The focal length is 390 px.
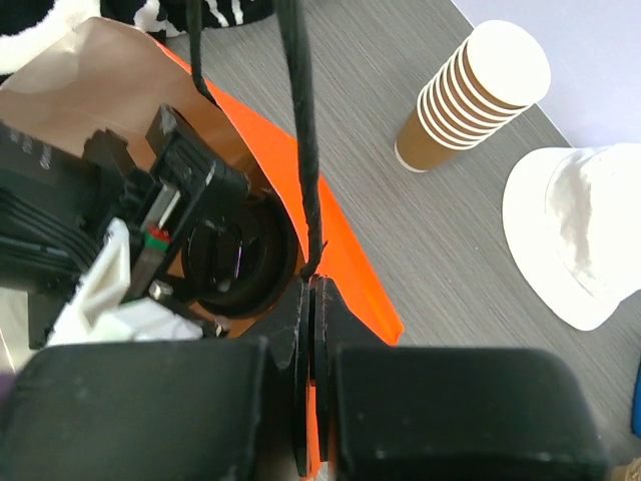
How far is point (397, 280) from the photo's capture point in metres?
0.468

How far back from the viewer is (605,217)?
0.440 meters

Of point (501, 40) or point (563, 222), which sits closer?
point (501, 40)

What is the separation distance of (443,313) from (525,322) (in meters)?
0.119

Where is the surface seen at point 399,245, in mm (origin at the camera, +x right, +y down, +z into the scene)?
(95, 6, 482)

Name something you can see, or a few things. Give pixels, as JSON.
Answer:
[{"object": "orange bag", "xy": [345, 257]}]

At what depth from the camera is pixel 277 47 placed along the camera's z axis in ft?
1.694

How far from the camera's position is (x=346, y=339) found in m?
0.086

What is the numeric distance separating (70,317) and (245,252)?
141 millimetres

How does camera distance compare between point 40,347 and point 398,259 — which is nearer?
point 40,347

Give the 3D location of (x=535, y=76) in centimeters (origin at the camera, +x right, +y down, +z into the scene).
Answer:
(19.7, -15.1, 35.8)

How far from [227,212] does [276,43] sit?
0.451m

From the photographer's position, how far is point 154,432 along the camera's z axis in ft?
0.100

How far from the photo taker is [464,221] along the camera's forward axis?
517 mm

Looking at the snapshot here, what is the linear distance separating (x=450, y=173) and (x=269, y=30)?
12.19 inches

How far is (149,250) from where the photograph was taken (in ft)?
0.439

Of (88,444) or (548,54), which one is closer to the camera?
(88,444)

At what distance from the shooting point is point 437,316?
0.469 metres
